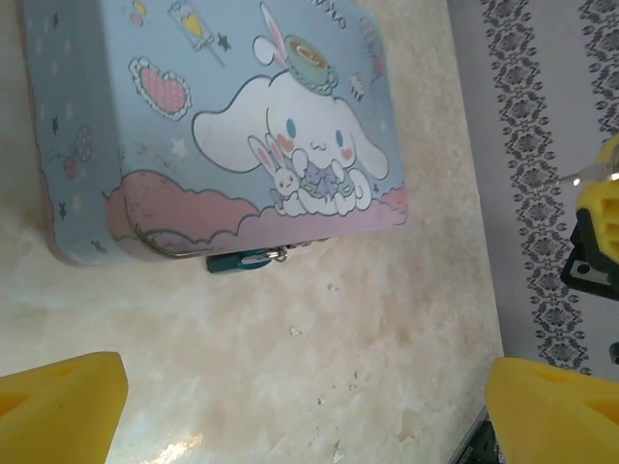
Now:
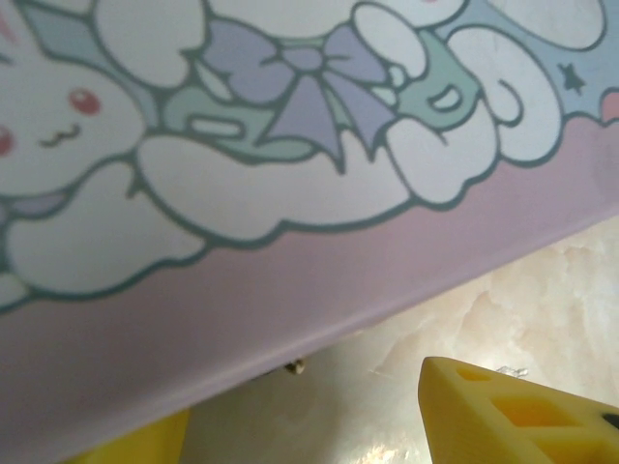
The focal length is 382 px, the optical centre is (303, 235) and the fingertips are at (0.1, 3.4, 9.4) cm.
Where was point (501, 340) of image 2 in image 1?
[333, 272]
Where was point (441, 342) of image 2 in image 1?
[310, 262]
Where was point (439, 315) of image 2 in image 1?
[312, 251]
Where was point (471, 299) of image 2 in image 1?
[325, 250]
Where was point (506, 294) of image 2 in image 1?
[339, 252]
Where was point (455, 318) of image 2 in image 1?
[317, 255]
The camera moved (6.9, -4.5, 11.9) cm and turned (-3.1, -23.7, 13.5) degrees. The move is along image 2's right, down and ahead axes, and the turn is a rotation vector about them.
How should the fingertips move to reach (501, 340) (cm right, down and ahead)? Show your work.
In image 1: (333, 272)
Lens distortion: small
Corrected for the turn = (333, 272) rotated by (3.1, 23.7, -13.5) degrees = (513, 225)
Disparity in y = 225 - 340 = -115 px
Pixels from centre = 225 - 235 = -10 px
Depth = (focal length × move down - pixels from centre × move ahead) / disparity = (382 × (-4.5) - (-10) × 11.9) / (-115) = (-1719 - (-119)) / (-115) = -1600 / (-115) = 13.9 cm
Right of the camera = (x - centre x) × depth / focal length = (501 - 303) × 13.9 / 382 = 7.2 cm
Down from the camera = (y - centre y) × depth / focal length = (340 - 235) × 13.9 / 382 = 3.8 cm
Offset = (right, down, depth) - fingertips = (7.2, 3.8, 13.9) - (0.1, 3.4, 9.4) = (7.1, 0.4, 4.5) cm
If I closed now, would that point be between the fingertips? no
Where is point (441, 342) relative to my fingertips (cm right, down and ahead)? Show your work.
In image 1: (310, 262)
Lens distortion: small
Corrected for the turn = (310, 262) rotated by (3.1, 23.7, -13.5) degrees = (482, 220)
Disparity in y = 220 - 342 = -122 px
Pixels from centre = 220 - 235 = -15 px
Depth = (focal length × move down - pixels from centre × move ahead) / disparity = (382 × (-4.5) - (-15) × 11.9) / (-122) = (-1719 - (-178.5)) / (-122) = -1540.5 / (-122) = 12.6 cm
Right of the camera = (x - centre x) × depth / focal length = (441 - 303) × 12.6 / 382 = 4.6 cm
Down from the camera = (y - centre y) × depth / focal length = (342 - 235) × 12.6 / 382 = 3.5 cm
Offset = (right, down, depth) - fingertips = (4.6, 3.5, 12.6) - (0.1, 3.4, 9.4) = (4.5, 0.1, 3.2) cm
If I closed now, would that point be between the fingertips? no
